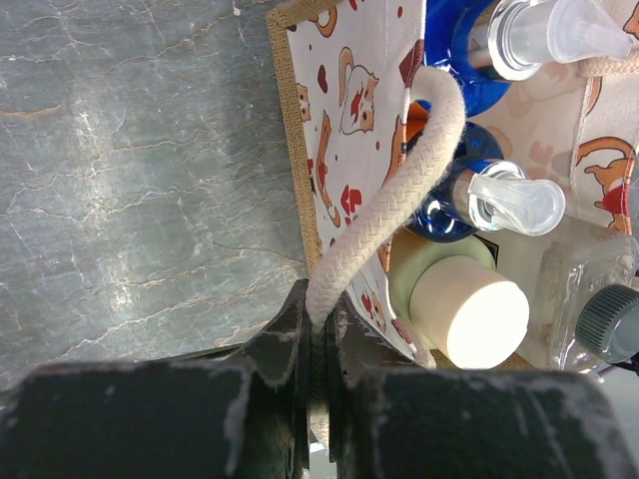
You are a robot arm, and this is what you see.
I need to know if pixel 93,252 is closer than 40 cm to the camera.
yes
How much distance separates the camera from pixel 212,172 in cm? Tell me briefly.
26.5 cm, roughly.
So how far away from us is pixel 426,233 in this picture in cm? Tell me briefly.
About 17.8 cm.
distance from pixel 93,252 to pixel 295,108 in cm? Tell me briefly.
Around 16.5 cm.
How far is pixel 426,233 to pixel 35,102 in cm? Tell me briefly.
Approximately 22.9 cm.
